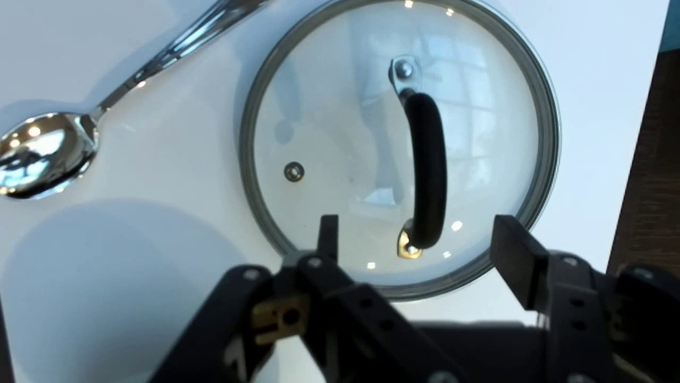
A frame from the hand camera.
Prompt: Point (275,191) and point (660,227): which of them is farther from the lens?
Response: Point (660,227) lies farther out.

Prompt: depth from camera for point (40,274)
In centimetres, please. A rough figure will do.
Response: Point (40,274) sits about 22 centimetres away.

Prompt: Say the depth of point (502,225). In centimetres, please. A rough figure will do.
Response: Estimated at 15 centimetres.

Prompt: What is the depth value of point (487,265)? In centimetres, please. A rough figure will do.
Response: Roughly 23 centimetres from the viewpoint.

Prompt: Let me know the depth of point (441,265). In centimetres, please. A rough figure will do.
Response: Around 23 centimetres.

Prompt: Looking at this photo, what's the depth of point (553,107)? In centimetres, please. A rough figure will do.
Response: It's roughly 21 centimetres from the lens.

